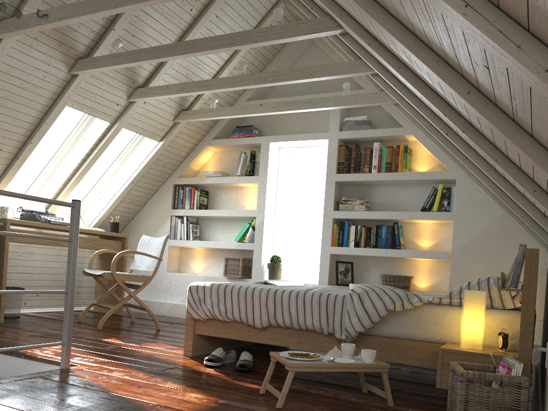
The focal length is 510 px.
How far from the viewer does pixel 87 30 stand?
375 cm

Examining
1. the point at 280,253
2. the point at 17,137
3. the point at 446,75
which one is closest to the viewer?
the point at 446,75

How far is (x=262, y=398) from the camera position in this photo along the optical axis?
6.90ft

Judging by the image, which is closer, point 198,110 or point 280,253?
point 198,110

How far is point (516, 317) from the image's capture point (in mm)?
2242

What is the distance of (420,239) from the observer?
4.47 meters

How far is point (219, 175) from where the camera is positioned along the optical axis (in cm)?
526

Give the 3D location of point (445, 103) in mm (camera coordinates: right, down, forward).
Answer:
(664, -390, 2060)

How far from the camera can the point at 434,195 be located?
4.30m

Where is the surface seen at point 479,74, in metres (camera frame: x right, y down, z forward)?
(0.49, -0.31, 1.29)

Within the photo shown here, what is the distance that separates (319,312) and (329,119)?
8.49 feet

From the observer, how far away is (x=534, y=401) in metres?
2.36

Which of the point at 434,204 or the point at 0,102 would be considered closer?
the point at 0,102

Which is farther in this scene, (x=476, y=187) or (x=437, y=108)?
(x=476, y=187)

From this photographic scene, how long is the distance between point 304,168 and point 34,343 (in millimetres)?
3062

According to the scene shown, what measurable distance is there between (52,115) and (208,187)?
1880 millimetres

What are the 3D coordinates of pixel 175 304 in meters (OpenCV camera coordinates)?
(-1.01, 1.02, 5.21)

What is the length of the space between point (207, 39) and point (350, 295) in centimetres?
185

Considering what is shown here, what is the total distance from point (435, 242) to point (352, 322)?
223cm

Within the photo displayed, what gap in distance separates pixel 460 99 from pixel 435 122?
4.04 feet

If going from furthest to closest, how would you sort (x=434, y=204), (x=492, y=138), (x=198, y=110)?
(x=198, y=110) > (x=434, y=204) > (x=492, y=138)

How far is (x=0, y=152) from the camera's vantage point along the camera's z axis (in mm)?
4034

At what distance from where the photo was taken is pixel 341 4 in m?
2.28
